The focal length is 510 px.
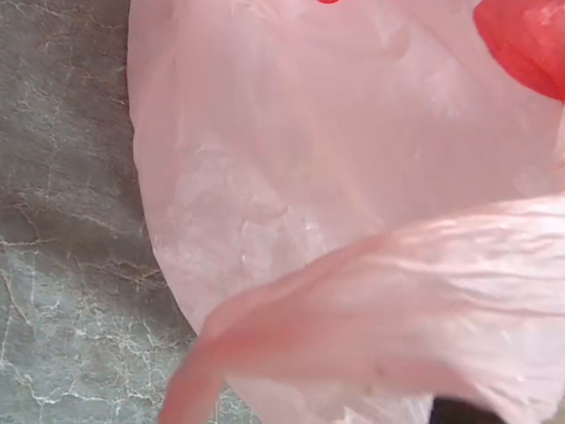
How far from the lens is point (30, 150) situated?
247mm

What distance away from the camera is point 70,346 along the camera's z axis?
252 millimetres

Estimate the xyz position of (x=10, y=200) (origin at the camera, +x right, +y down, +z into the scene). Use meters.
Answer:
(-0.136, -0.004, 0.238)

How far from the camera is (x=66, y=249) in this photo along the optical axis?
0.26 meters

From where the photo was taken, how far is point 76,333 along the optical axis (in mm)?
254

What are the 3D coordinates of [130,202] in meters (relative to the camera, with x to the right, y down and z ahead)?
(-0.087, -0.005, 0.281)

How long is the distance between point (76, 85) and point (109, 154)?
1.61 inches

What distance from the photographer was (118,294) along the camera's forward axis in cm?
27.1

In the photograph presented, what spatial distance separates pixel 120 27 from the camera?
0.29m

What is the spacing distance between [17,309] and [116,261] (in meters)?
0.06

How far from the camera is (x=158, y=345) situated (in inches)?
11.14

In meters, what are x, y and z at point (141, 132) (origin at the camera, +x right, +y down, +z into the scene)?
(-0.082, -0.042, 0.284)

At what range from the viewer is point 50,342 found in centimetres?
24.5

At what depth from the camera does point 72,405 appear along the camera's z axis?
249 mm
